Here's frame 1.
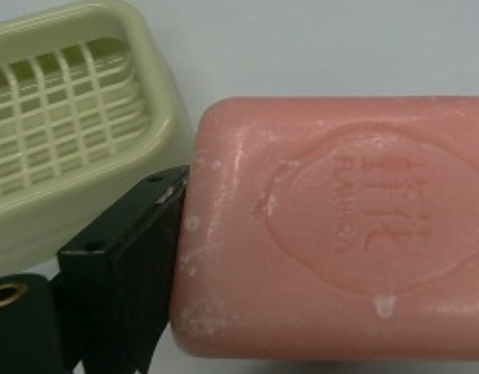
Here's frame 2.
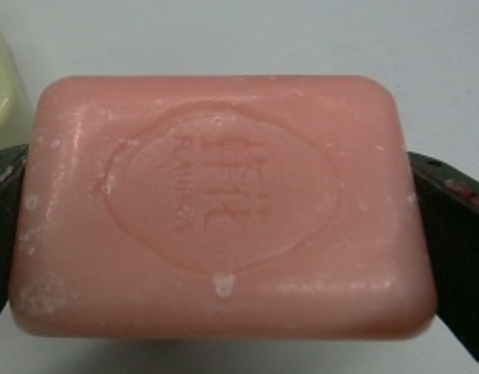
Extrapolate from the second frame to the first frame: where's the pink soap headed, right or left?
Right.
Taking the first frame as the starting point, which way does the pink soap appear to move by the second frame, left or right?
Left.
